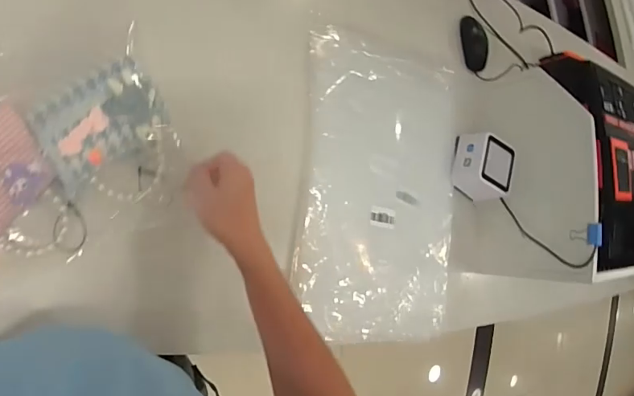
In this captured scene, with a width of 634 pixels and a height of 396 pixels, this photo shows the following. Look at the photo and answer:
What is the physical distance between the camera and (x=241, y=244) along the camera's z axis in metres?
0.52

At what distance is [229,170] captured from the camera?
0.56 m

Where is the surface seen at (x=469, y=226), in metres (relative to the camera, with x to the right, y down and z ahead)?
(0.286, 0.050, 0.884)

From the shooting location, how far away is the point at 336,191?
729 millimetres

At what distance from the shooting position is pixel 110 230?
0.55 meters

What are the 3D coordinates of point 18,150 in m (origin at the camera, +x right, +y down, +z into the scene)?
(-0.311, -0.052, 0.450)

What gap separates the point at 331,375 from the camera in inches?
18.17

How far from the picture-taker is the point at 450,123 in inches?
34.30

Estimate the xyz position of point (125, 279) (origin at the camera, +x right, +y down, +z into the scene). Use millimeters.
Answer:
(-226, 99, 556)

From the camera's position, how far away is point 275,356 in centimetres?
49.1

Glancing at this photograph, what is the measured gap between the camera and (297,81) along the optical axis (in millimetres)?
696

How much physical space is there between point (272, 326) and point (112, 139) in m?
0.27

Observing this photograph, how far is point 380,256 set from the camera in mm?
762
